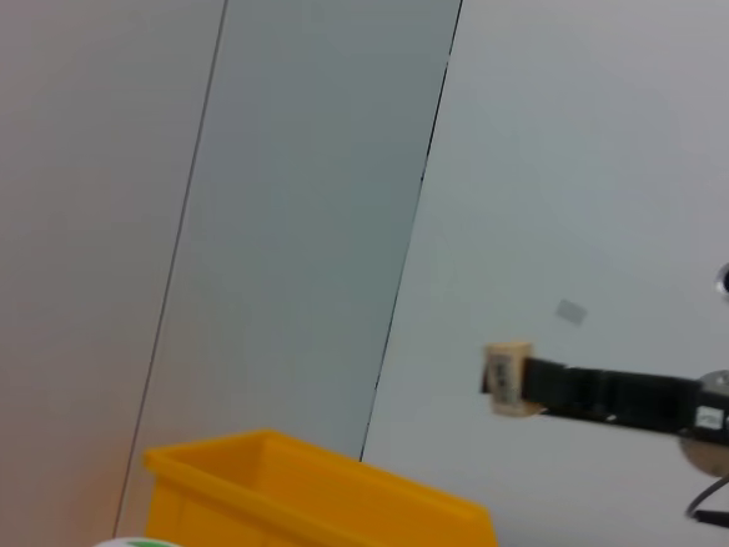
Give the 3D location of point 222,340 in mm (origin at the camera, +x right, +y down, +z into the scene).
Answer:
(-115, 54, 613)

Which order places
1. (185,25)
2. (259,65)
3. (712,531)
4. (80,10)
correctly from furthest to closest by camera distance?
(712,531) > (259,65) > (185,25) > (80,10)

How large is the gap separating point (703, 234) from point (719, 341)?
0.381 ft

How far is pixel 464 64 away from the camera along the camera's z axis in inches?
36.10

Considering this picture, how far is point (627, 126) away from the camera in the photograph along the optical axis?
865mm

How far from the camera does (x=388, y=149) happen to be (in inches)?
32.16

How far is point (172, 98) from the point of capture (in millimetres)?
510

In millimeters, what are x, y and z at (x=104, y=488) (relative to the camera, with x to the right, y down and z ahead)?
(-180, 150, 523)

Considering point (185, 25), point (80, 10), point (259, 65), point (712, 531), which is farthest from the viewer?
point (712, 531)

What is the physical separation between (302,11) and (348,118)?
0.410 feet

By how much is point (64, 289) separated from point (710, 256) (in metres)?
0.670

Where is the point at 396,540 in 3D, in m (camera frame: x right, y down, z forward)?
(0.022, 0.185, 0.528)

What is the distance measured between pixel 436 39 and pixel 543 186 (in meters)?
0.208

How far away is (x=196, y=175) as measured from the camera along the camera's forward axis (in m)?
0.547

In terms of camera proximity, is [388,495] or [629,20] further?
[629,20]

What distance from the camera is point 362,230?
2.624 feet

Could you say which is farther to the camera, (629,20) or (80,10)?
(629,20)

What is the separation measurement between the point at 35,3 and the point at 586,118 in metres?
0.635

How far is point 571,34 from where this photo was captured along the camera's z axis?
0.887 meters

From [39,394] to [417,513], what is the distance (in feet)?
0.853

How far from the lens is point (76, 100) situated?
0.442m

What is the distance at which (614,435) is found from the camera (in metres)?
0.849

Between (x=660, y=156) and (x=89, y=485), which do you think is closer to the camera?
(x=89, y=485)
